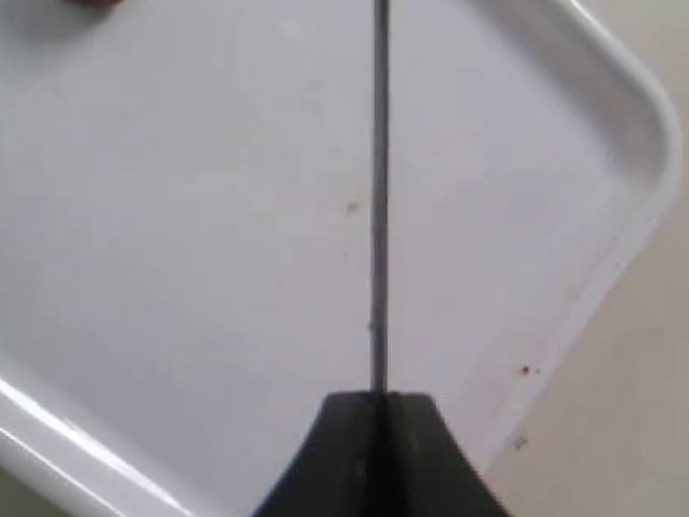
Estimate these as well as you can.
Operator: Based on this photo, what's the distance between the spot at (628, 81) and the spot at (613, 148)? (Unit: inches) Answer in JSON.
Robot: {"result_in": 0.8}
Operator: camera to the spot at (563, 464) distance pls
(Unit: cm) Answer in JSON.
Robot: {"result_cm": 23.8}
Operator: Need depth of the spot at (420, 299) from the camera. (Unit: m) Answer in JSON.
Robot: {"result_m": 0.226}
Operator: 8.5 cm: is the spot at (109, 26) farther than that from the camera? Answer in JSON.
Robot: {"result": true}
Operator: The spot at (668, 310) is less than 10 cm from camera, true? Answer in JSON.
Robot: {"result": false}
